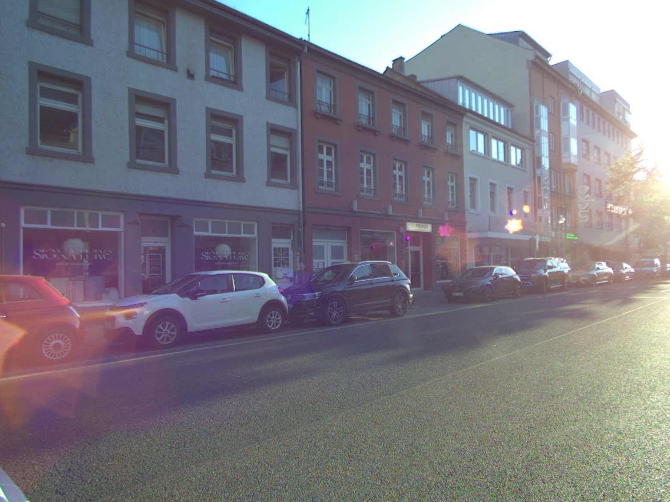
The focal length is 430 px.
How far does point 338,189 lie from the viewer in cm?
1780

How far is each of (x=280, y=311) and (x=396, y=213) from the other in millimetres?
11315

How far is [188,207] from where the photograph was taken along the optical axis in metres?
13.2

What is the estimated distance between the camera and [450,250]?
24771mm

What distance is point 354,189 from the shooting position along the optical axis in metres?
18.4

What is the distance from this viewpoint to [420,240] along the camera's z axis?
86.8ft

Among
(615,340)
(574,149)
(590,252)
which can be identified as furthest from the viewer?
(590,252)

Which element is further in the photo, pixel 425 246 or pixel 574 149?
pixel 574 149

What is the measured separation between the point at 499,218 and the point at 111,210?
2029cm

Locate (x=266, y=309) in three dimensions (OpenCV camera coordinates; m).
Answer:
(-1.57, 1.30, 9.87)

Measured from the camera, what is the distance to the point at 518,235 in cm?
2916

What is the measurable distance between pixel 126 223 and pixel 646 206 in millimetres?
37627

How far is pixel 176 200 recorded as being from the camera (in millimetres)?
12880

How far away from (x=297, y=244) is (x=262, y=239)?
2.44 meters

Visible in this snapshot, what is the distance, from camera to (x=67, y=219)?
36.4 ft

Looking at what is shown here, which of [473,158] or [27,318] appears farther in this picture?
[473,158]

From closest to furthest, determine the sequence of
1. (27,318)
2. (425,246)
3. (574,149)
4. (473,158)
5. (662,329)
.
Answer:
(27,318) < (662,329) < (425,246) < (473,158) < (574,149)

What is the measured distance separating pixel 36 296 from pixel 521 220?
93.7ft

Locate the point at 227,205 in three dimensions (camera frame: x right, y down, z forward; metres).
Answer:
(-3.50, -1.42, 14.08)

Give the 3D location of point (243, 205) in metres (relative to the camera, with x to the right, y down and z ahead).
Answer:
(-3.08, -1.51, 14.58)

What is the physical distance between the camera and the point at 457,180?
79.8 ft

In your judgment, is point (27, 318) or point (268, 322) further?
point (268, 322)

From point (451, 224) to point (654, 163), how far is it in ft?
72.1
